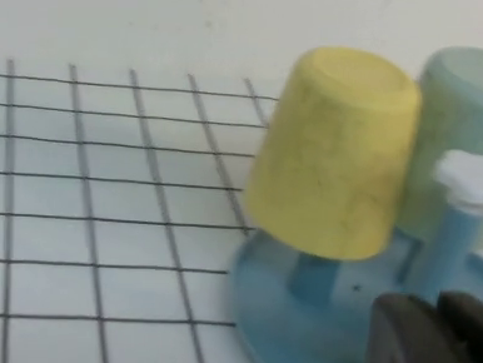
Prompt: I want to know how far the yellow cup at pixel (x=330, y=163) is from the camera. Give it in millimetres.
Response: 358 millimetres

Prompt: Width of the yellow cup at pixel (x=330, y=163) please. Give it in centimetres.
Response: 6.8 centimetres

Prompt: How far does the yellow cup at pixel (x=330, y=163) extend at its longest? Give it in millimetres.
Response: 103 millimetres

